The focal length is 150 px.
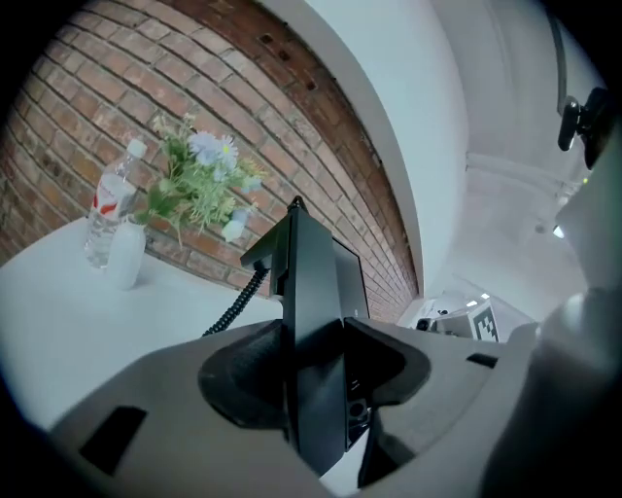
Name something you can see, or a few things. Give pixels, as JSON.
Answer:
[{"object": "cord", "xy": [230, 314]}]

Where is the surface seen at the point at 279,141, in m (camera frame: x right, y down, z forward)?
(-0.089, -0.285, 0.340)

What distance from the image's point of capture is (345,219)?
58.0cm

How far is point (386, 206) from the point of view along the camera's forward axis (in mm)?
698

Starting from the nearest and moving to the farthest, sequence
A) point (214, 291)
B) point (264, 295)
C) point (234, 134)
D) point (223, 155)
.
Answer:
1. point (223, 155)
2. point (234, 134)
3. point (214, 291)
4. point (264, 295)

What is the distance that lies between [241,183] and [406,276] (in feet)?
5.458

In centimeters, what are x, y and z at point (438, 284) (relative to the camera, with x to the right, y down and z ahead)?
(230.3, 67.4, 217.8)

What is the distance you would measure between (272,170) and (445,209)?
134.9 centimetres

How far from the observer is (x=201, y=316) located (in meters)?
0.259

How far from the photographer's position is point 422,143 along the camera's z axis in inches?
17.76

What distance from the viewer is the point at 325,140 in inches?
15.86

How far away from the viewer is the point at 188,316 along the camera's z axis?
0.232m

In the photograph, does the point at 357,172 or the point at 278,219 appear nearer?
the point at 278,219

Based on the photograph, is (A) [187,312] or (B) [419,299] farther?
(B) [419,299]

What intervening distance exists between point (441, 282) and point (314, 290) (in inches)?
124.95

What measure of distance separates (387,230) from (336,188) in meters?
0.461

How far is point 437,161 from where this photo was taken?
1.937 ft

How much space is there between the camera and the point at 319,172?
0.439m
